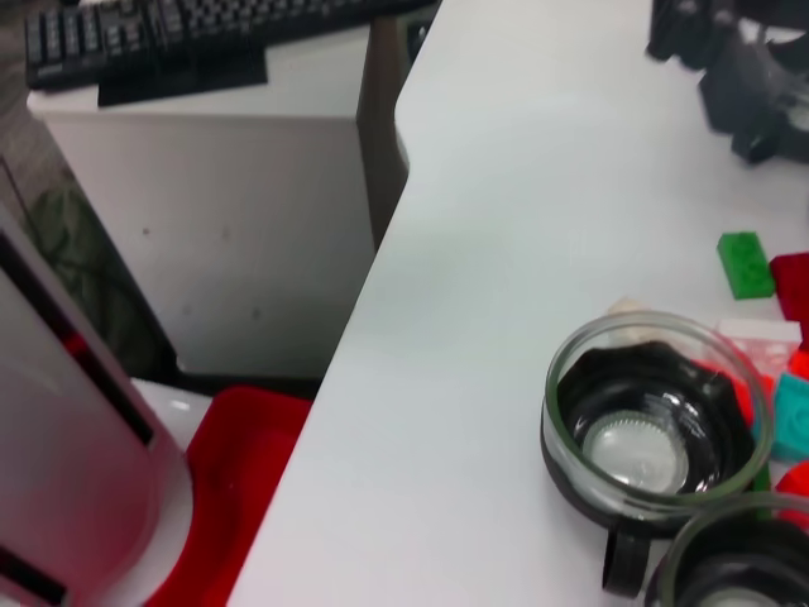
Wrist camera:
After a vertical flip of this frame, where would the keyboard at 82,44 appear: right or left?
left

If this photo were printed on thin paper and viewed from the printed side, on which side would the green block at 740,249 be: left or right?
right

